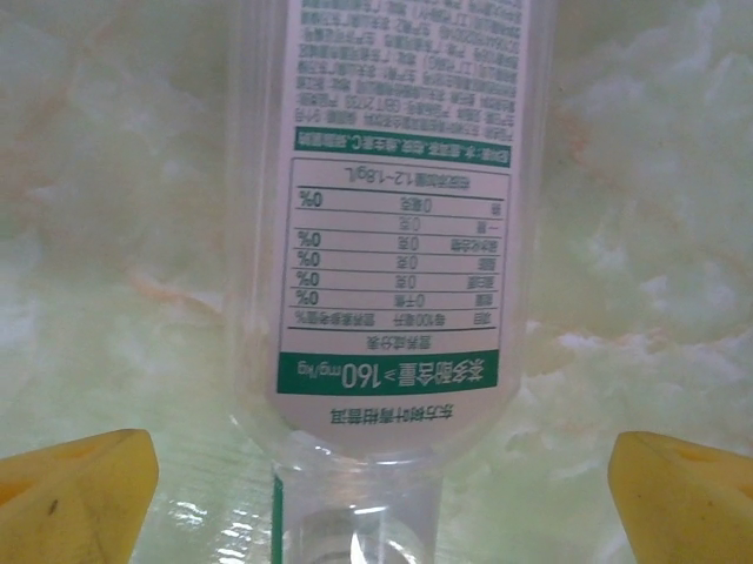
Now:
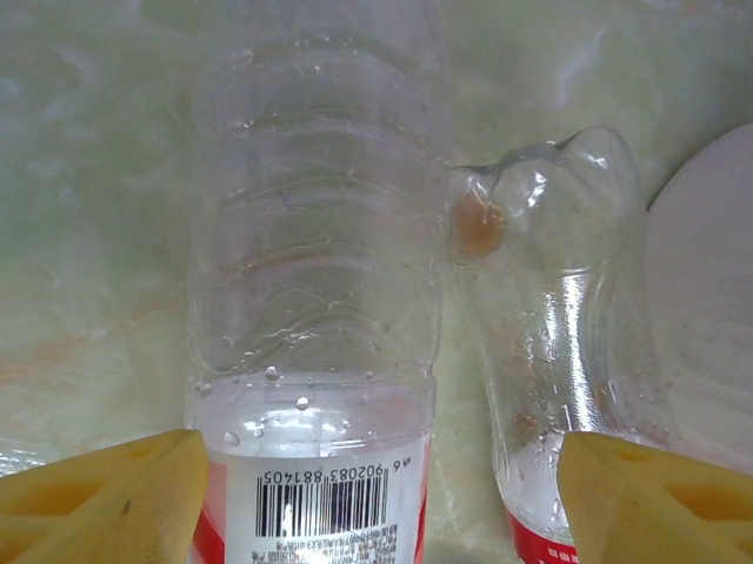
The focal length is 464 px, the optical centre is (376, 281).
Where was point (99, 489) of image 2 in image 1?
on the gripper
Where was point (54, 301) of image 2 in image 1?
out of view
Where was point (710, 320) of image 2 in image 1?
out of view
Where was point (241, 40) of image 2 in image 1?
out of view
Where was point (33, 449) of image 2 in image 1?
out of view
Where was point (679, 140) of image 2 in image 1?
out of view
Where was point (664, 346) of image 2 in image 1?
out of view
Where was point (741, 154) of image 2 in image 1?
out of view
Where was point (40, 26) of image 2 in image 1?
out of view
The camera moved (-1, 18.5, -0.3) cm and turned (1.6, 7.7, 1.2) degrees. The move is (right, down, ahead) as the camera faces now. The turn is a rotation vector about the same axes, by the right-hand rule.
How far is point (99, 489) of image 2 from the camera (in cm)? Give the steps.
Same point in image 1: it moves with the camera, so can't triangulate
Depth by eye ≈ 6.8 cm
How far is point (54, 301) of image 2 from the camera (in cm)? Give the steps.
Same point in image 1: out of view, so can't triangulate
Depth by eye ≈ 13.1 cm
